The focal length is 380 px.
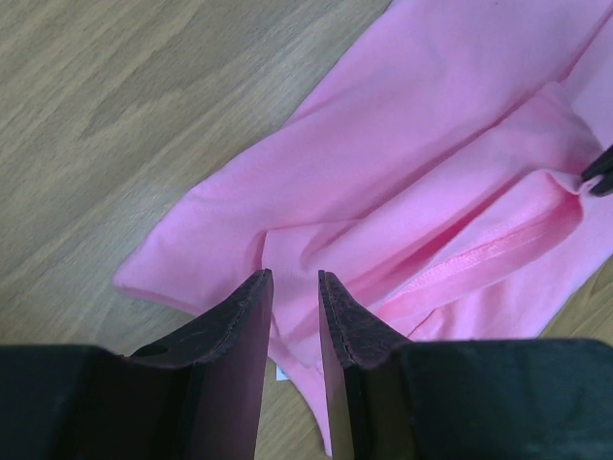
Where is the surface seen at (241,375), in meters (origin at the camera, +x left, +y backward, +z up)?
(0.015, -0.088, -0.034)

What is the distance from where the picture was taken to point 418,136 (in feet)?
0.693

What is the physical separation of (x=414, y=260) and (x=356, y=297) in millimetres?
36

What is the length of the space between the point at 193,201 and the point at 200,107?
50mm

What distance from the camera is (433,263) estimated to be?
190 millimetres

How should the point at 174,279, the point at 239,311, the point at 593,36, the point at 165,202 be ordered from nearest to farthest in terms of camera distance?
the point at 239,311
the point at 174,279
the point at 165,202
the point at 593,36

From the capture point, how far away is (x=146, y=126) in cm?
18.7

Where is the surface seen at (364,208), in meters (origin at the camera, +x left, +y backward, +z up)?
(-0.031, -0.207, 0.012)

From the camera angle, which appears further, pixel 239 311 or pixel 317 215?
pixel 317 215

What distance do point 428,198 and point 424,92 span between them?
0.208 feet

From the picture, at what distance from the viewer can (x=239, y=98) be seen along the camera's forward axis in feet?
0.639

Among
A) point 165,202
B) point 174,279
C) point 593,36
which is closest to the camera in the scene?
point 174,279

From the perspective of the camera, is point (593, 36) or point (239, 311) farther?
point (593, 36)

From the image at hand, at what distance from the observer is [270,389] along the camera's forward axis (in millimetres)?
213

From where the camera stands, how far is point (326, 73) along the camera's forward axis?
203 mm

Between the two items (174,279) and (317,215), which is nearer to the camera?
(174,279)

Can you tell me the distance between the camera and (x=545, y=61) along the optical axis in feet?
0.742

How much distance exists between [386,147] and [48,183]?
0.170 meters

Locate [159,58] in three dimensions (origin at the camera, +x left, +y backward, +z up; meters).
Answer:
(0.071, -0.185, 0.083)

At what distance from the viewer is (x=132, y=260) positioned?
166 mm

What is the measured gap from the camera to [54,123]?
178mm

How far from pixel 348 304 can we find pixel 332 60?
0.488ft

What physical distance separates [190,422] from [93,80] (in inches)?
7.02
